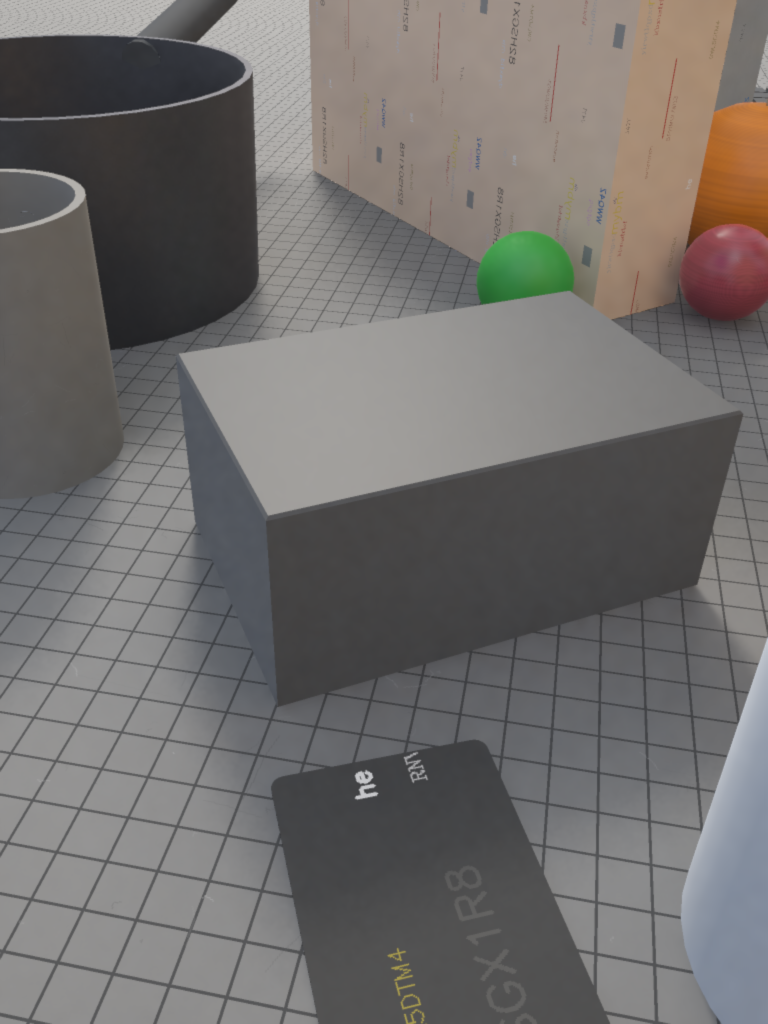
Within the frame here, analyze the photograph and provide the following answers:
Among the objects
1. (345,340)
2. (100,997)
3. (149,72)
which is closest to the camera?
(100,997)

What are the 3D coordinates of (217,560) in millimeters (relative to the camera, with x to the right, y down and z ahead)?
(-50, 14, 289)

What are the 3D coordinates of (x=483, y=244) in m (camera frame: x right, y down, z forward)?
(0.051, -0.136, 0.494)

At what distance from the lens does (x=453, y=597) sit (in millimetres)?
253

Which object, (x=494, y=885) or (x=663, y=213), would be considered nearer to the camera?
(x=494, y=885)

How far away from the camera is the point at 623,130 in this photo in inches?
15.49

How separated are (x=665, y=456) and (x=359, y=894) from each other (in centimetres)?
13.4

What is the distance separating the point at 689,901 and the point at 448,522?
98mm

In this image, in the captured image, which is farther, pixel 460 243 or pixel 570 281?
pixel 460 243

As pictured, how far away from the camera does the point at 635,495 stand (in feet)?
0.851

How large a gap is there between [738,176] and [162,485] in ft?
1.033

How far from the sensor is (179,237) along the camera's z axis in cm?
40.4

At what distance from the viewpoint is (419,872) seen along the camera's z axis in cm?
21.1

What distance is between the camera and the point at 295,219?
1.812 feet

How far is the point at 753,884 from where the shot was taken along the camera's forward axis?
0.168m

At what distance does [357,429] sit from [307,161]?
453mm

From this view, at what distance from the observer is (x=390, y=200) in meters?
0.557
